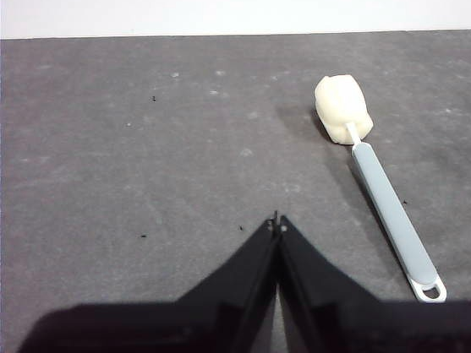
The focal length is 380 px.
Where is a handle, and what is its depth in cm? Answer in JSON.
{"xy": [421, 273], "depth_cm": 25.8}
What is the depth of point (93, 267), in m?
0.260
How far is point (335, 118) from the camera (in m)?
0.402
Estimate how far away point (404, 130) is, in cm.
45.5
